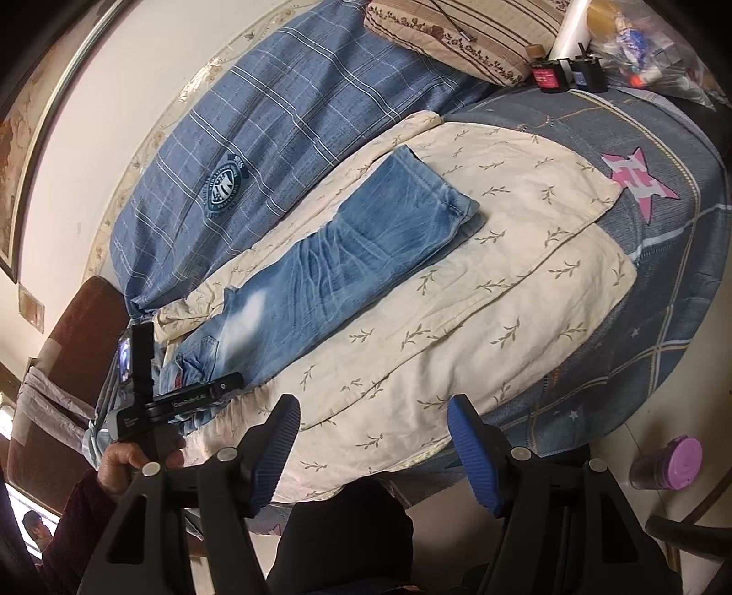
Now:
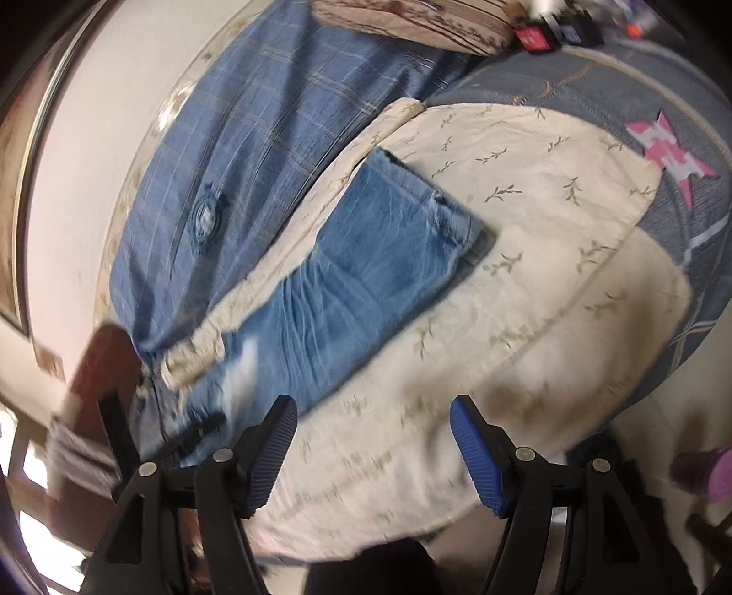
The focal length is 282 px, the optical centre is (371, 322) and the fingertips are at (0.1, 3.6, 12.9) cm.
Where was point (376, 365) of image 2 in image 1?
[383, 303]
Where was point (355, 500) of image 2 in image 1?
[349, 423]
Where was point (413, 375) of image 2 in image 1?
[415, 307]
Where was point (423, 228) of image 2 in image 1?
[433, 207]
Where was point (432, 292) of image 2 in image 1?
[436, 248]
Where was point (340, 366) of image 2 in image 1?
[352, 303]
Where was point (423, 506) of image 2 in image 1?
[412, 429]
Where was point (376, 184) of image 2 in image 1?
[398, 172]
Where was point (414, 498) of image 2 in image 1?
[405, 420]
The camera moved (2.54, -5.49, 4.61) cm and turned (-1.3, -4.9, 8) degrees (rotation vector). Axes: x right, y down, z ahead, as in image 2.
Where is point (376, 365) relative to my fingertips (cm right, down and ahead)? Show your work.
In image 1: (383, 303)
Lens distortion: small
Corrected for the turn = (383, 303) rotated by (1.3, 4.9, -8) degrees = (404, 293)
Disparity in y = 293 - 365 = -72 px
Pixels from centre = 293 - 322 = -29 px
Depth = (focal length × move down - pixels from centre × move ahead) / disparity = (282 × (-5.49) - (-29) × 4.61) / (-72) = (-1548.18 - (-133.69)) / (-72) = -1414.49 / (-72) = 19.6 cm
Right of the camera = (x - centre x) × depth / focal length = (376 - 371) × 19.6 / 282 = 0.3 cm
Down from the camera = (y - centre y) × depth / focal length = (365 - 322) × 19.6 / 282 = 3.0 cm
Offset = (right, down, depth) - fingertips = (0.3, 3.0, 19.6) - (0.1, 3.6, 12.9) = (0.2, -0.6, 6.7) cm
Between the fingers? no
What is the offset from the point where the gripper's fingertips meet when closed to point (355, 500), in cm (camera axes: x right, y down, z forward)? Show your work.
In image 1: (349, 423)
Lens distortion: too large to triangulate
Depth by eye ≈ 18.6 cm
Right of the camera ≈ -1.2 cm
Down from the camera ≈ 13.7 cm
Offset = (right, down, depth) - fingertips = (-1.2, 13.7, 18.6) - (0.1, 3.6, 12.9) = (-1.3, 10.1, 5.7) cm
Between the fingers? no
